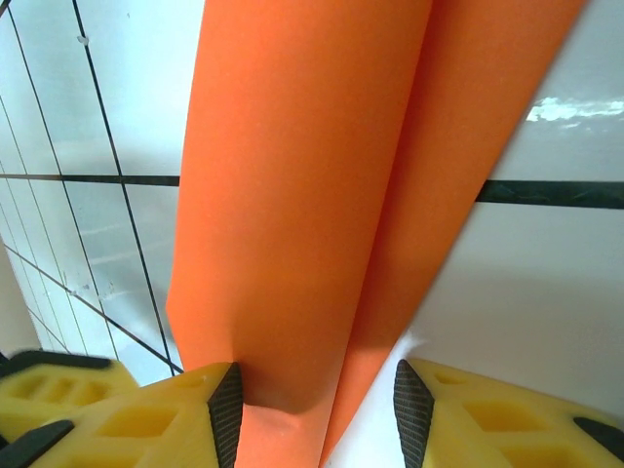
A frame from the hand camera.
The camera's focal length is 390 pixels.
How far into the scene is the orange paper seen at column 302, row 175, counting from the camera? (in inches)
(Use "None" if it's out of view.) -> 2.9 inches
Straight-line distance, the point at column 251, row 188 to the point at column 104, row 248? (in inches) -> 7.2 inches
